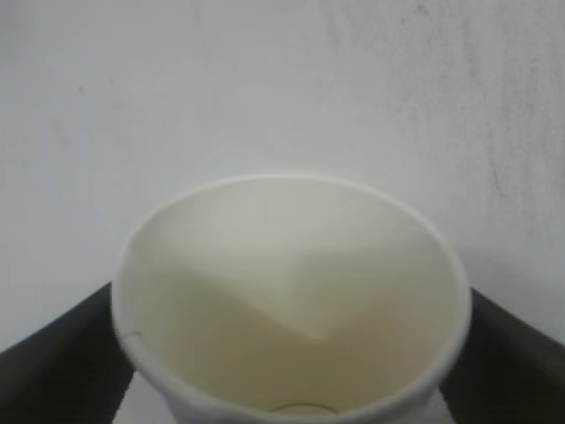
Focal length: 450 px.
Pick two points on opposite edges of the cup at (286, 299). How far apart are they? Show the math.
True size ≈ 8.1 cm
Edges: (112, 299), (469, 299)
Apparent size = 469 - 112 = 357 px
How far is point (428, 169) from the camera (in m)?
0.16
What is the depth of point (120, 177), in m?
0.19
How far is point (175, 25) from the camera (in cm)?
15.5
